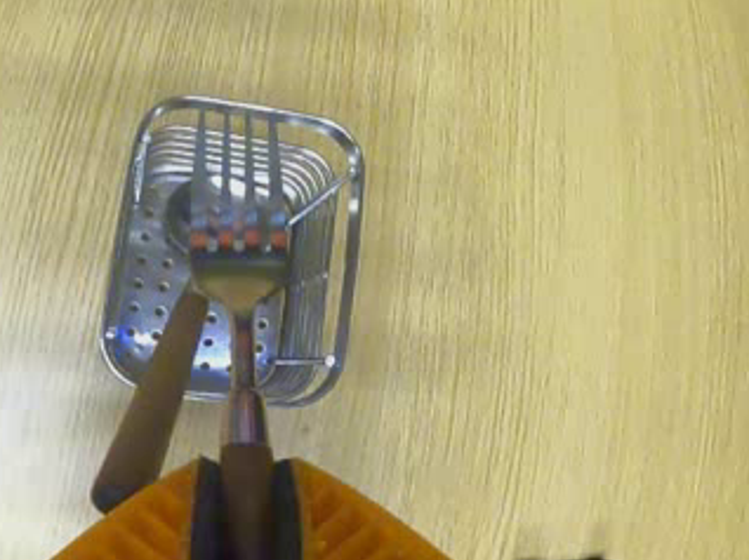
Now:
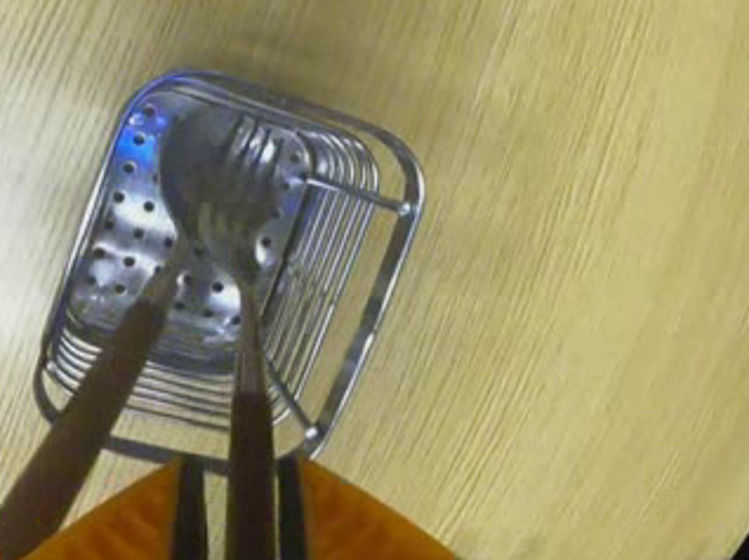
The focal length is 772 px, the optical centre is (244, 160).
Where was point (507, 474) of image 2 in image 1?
[545, 462]
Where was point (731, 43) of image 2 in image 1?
[620, 63]
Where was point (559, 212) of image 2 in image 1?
[513, 224]
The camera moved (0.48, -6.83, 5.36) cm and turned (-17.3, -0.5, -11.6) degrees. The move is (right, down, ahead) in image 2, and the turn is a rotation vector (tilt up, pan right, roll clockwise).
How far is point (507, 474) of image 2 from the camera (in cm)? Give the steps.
Same point in image 1: (545, 462)
Lens distortion: too large to triangulate
Depth by eye ≈ 28.8 cm
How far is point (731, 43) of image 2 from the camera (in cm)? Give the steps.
Same point in image 1: (620, 63)
Lens distortion: too large to triangulate
Depth by eye ≈ 30.2 cm
